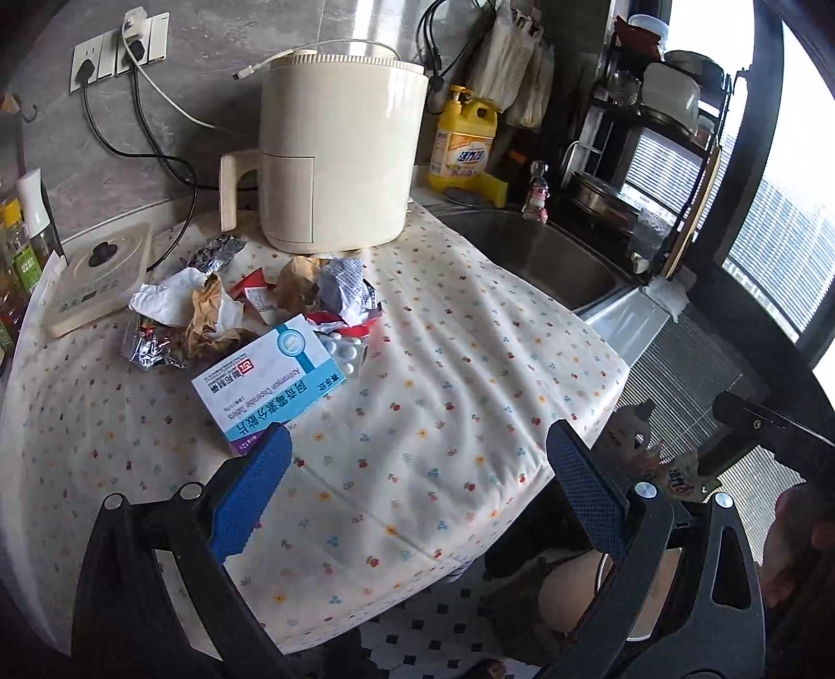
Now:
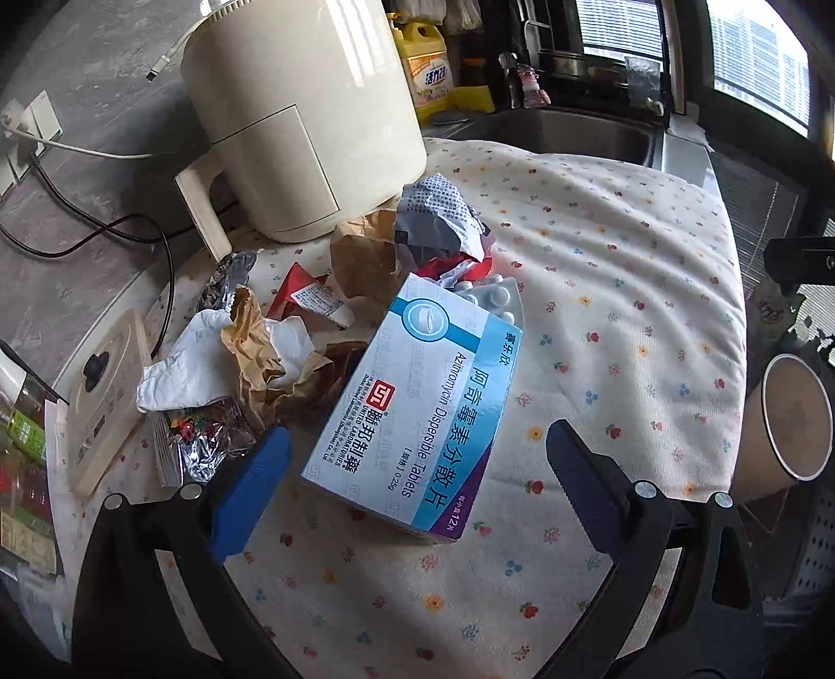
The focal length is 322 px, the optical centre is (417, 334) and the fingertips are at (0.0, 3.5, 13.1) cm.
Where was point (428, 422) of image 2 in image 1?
[259, 391]
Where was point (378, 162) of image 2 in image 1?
[356, 221]
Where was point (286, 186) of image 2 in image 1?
[284, 208]
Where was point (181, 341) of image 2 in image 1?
[171, 280]
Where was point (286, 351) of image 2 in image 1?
[224, 319]
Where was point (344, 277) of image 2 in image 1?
[280, 294]
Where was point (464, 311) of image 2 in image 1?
[315, 348]
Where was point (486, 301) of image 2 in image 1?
[339, 351]
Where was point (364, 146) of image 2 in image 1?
[351, 206]
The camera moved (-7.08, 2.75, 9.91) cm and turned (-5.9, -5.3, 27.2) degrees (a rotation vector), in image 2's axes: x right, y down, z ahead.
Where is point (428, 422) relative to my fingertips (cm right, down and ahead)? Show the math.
Same point in image 1: (259, 391)
Lens distortion: too large to triangulate
Depth by eye ≈ 12.0 cm
Right of the camera = (x − centre x) × depth / focal length = (428 − 417) × 12.0 / 322 = 0.4 cm
Down from the camera = (y − centre y) × depth / focal length = (422 − 334) × 12.0 / 322 = 3.3 cm
From the fingertips = (right, down, depth) − fingertips = (0.4, 3.3, 12.0) − (0.0, 3.5, 13.1) = (0.4, -0.2, -1.1) cm
Between the fingers? yes
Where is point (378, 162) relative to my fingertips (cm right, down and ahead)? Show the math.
Same point in image 1: (356, 221)
Lens distortion: too large to triangulate
Depth by eye ≈ 27.6 cm
Right of the camera ≈ -3.7 cm
Down from the camera ≈ -16.5 cm
From the fingertips = (right, down, depth) − fingertips = (-3.7, -16.5, 27.6) − (0.0, 3.5, 13.1) = (-3.7, -20.0, 14.5) cm
Between the fingers? no
